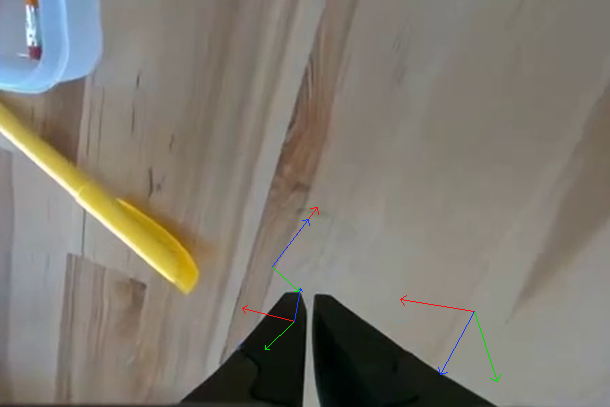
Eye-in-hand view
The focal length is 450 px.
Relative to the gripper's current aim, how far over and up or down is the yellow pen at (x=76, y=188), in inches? Left 3.8 in and up 0.3 in
